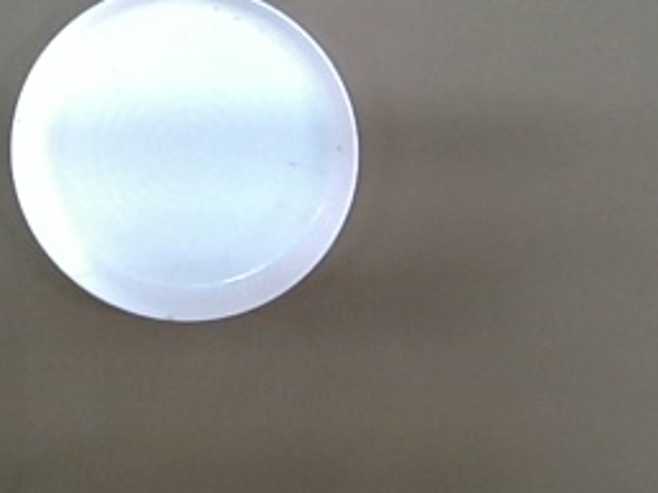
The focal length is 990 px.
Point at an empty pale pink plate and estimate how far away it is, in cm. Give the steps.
Pixel: (184, 153)
Opposite edges: (11, 152), (359, 152)
Size in the image = 359 - 11 = 348 px
Real size: about 18.7 cm
Depth = focal length * real size / size in the image = 990 * 18.7 / 348 = 53.2 cm
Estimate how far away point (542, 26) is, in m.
0.54
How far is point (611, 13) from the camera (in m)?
0.53
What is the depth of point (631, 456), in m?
0.60
